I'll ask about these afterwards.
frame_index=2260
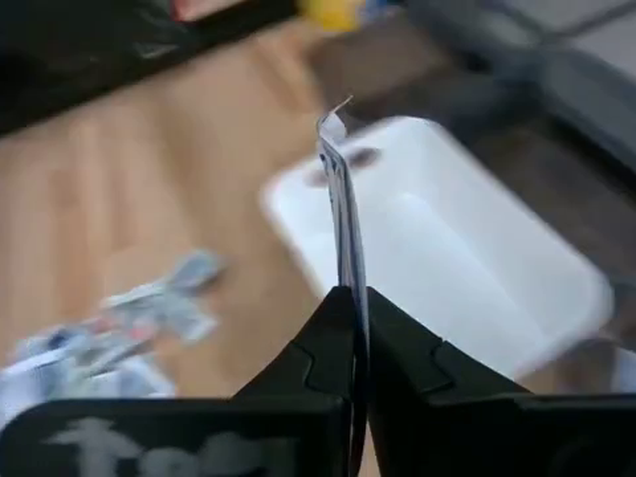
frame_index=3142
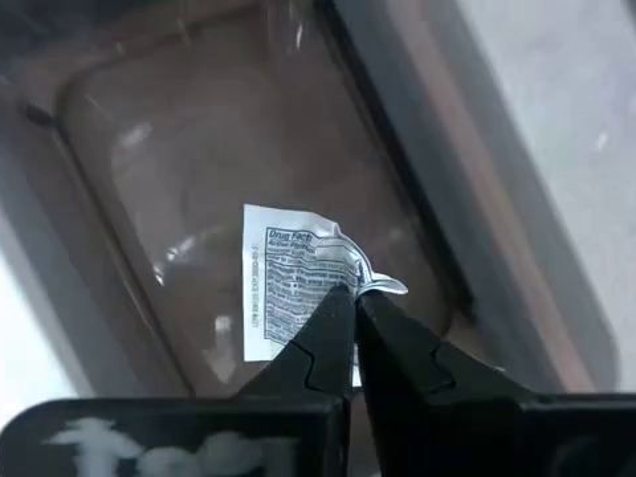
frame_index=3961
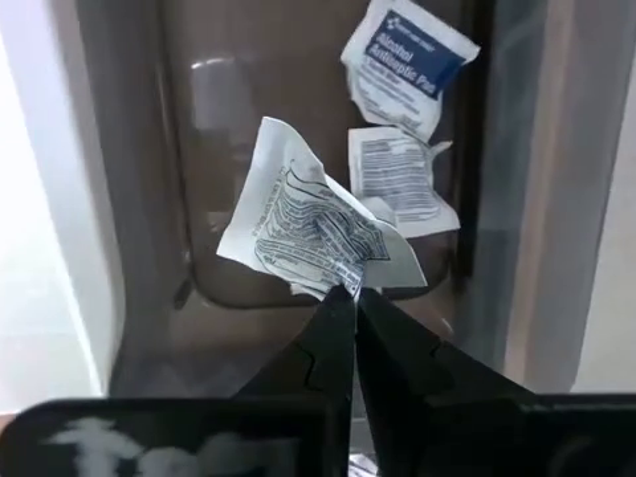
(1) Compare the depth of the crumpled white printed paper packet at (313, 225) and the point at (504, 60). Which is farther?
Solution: The point at (504, 60)
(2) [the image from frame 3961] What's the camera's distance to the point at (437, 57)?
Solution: Roughly 16.6 centimeters
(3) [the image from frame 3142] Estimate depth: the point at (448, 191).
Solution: Roughly 18.0 centimeters
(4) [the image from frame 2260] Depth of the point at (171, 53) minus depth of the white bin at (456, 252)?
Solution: Roughly 23.7 centimeters
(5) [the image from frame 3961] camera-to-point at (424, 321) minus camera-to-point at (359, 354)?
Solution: Roughly 12.5 centimeters
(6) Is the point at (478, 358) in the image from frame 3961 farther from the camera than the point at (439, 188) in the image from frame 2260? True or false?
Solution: False
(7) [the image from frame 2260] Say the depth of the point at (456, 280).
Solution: Roughly 33.3 centimeters
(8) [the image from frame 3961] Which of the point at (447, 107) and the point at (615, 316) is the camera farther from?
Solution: The point at (615, 316)
